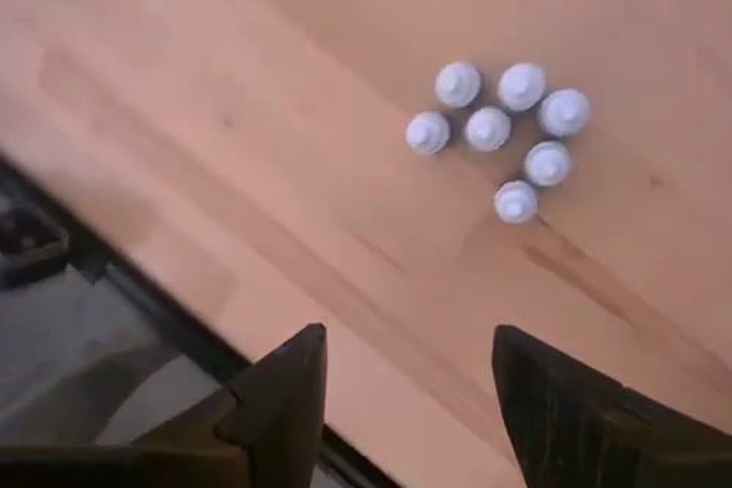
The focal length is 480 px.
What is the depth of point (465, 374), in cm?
26.6
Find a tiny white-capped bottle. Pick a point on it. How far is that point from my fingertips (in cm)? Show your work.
Where the fingertips would meet: pixel (422, 345), depth: about 10.9 cm
Tiny white-capped bottle: pixel (561, 116), depth: about 17.5 cm
Ahead = object depth - fingertip depth = 17.5 - 10.9 = 6.6 cm
Right of the fingertips: about 5.8 cm
Down from the fingertips: about -7.4 cm
Straight-line distance = sqrt(ahead^2 + right^2 + down^2) = sqrt(6.6^2 + 5.8^2 + (-7.4)^2) = 11.5 cm
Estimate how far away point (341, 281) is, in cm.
27.2
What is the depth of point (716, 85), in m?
0.193
